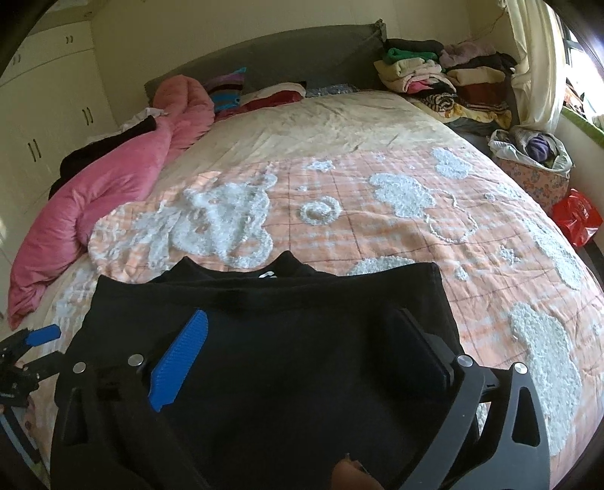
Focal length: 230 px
Who's farther from the camera here, point (276, 264) or the headboard at (283, 57)?
The headboard at (283, 57) is the more distant one.
how far away is point (395, 73) from point (332, 171)
Somewhere around 120.4cm.
